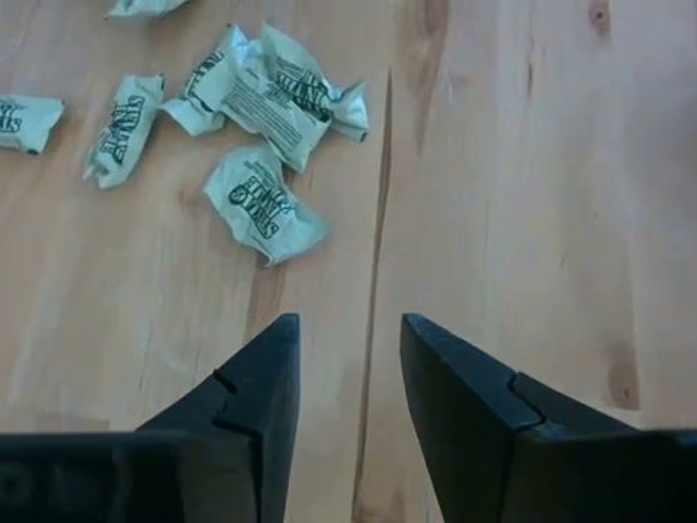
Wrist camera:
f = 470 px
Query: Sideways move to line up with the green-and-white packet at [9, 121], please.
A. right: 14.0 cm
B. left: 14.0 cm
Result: B
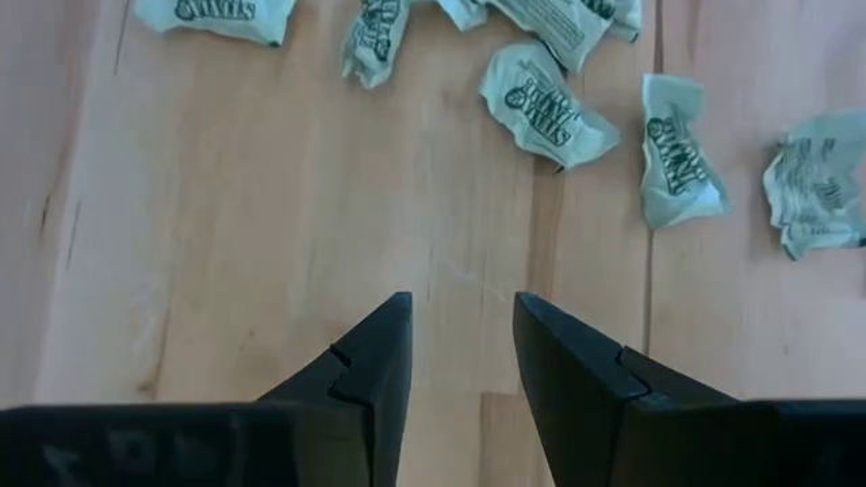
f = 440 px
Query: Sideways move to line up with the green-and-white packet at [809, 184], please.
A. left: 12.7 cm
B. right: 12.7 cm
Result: B
